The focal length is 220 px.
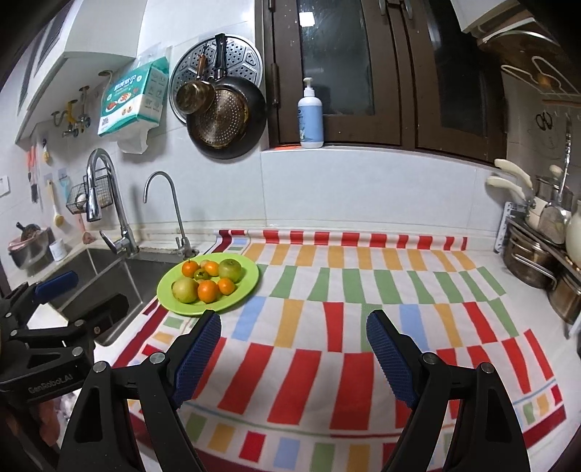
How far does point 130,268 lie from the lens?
1.846 ft

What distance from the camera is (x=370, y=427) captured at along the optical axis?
7.04 inches

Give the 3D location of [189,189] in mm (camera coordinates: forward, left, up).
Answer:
(606, 315, 182)

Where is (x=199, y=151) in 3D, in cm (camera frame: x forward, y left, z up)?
(54.6, 26.5, 27.5)

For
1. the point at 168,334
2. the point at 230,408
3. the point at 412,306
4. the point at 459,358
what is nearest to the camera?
the point at 230,408

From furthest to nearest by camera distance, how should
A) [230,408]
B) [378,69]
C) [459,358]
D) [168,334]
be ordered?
[378,69], [168,334], [459,358], [230,408]

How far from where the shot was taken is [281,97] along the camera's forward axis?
0.507m

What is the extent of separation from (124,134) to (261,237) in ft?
1.766

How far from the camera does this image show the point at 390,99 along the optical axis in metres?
0.456

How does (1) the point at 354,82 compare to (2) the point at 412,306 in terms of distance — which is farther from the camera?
(1) the point at 354,82

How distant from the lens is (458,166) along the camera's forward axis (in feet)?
1.435

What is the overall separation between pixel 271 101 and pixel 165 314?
57.1 cm

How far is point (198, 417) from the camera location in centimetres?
19.3

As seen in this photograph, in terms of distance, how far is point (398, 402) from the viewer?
7.88 inches

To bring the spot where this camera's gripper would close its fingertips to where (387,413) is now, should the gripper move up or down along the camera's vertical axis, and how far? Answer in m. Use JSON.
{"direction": "down", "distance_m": 0.152}

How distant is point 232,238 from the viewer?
0.630 metres

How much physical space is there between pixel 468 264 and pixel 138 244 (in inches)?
41.00

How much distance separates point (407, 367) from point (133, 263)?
76.4cm

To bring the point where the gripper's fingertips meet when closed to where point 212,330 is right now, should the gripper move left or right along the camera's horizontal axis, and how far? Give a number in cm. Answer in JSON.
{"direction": "left", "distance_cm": 4.3}

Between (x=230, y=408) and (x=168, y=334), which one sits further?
(x=168, y=334)

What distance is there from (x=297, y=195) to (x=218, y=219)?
0.822 feet

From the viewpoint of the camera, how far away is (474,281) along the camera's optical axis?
38.1 cm

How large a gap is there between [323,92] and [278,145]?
199 millimetres

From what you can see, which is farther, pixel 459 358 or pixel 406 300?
pixel 406 300

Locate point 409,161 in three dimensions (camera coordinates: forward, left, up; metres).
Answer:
(0.468, -0.286, 0.217)

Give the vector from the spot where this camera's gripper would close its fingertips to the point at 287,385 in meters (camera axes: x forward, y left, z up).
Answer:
(0.113, 0.008, -0.132)

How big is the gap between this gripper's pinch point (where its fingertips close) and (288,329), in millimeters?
222
